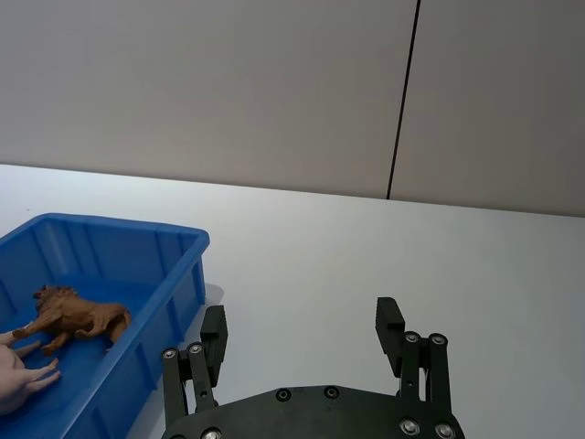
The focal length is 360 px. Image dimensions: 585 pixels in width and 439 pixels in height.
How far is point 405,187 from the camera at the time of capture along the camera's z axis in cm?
54.2

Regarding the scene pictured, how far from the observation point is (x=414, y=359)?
144 millimetres

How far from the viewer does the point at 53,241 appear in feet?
1.163

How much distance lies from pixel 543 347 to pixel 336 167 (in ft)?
1.109

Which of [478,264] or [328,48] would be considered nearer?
[478,264]

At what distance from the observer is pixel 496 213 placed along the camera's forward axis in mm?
512

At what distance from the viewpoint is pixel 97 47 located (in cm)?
51.8

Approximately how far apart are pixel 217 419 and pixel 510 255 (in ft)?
1.417

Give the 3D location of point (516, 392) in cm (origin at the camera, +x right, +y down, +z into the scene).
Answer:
(17.4, 13.4, 27.5)

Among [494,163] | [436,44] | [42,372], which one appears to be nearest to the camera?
[42,372]

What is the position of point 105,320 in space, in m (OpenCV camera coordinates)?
(-0.152, 0.082, 0.292)

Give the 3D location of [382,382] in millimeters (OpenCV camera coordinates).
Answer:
(72, 128, 282)

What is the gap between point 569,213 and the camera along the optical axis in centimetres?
51.2

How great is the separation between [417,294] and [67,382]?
1.047 ft

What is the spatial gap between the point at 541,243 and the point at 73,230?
538 mm

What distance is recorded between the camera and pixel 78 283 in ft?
1.198

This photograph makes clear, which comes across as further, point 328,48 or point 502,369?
point 328,48

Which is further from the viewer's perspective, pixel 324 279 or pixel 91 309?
pixel 324 279

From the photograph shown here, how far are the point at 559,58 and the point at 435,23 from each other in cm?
15.1

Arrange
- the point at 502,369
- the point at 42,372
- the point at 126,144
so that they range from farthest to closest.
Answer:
the point at 126,144 > the point at 502,369 > the point at 42,372

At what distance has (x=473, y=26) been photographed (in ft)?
1.396

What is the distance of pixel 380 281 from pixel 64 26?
0.557m

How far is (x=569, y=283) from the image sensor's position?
0.387 m
